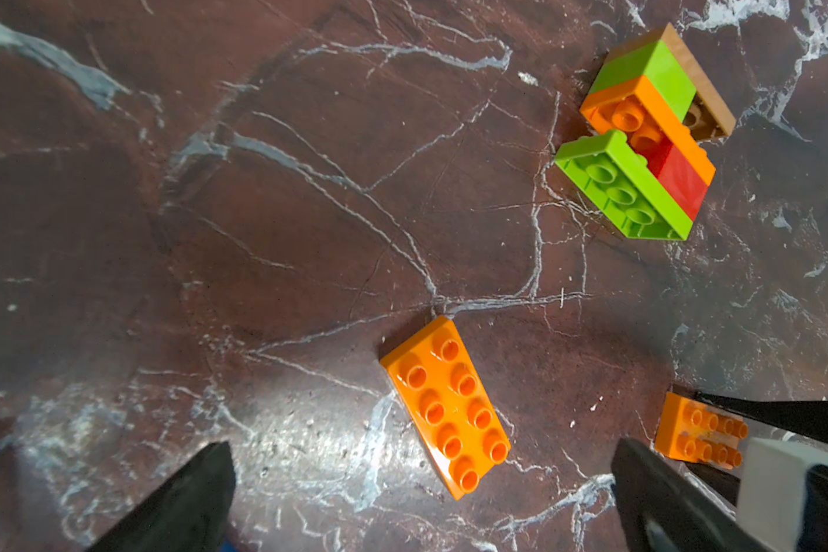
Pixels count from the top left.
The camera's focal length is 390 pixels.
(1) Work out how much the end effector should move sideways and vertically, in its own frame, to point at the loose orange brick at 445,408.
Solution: right: 9 mm / down: 37 mm
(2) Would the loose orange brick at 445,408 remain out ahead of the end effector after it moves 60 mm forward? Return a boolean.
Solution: false
